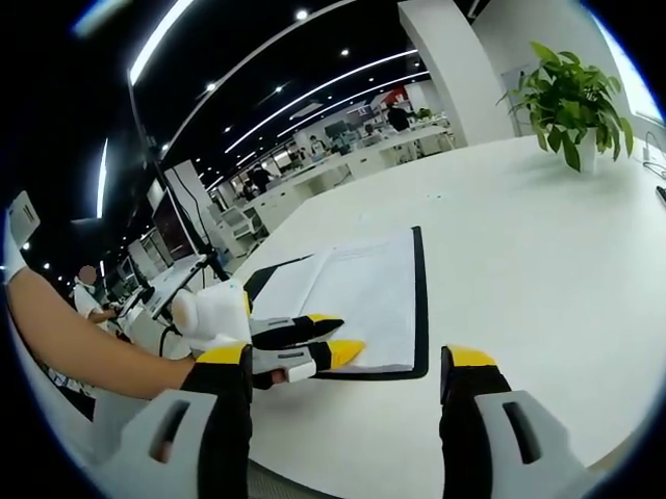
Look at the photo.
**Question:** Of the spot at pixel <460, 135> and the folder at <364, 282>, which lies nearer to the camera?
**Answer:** folder at <364, 282>

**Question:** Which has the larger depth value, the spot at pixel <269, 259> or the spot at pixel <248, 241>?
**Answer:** spot at pixel <248, 241>

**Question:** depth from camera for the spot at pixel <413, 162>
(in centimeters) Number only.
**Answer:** 96.1

